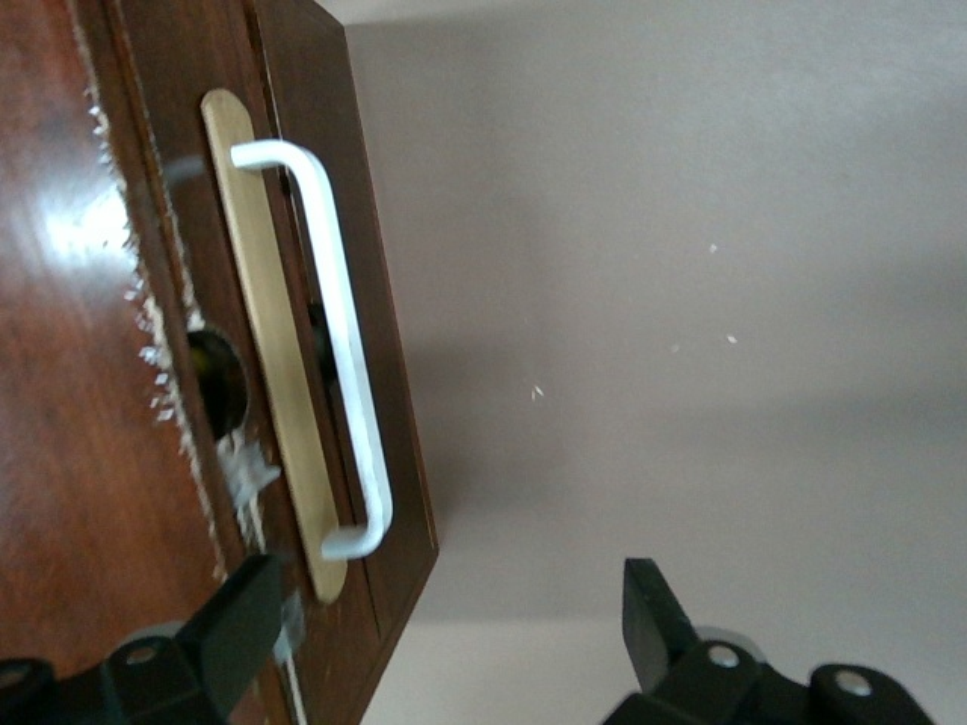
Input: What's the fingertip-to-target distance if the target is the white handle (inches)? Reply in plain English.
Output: Measured from the fingertips, the white handle is 3.4 inches away.
